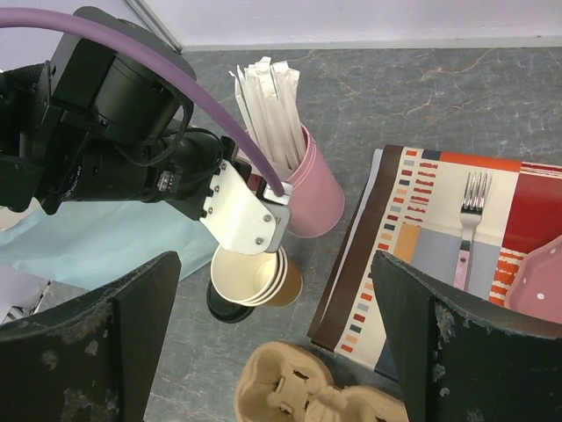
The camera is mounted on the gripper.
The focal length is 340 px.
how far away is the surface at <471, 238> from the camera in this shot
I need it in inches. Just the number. 16.3
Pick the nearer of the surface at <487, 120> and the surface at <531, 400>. surface at <531, 400>
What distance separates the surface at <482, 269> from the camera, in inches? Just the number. 15.7
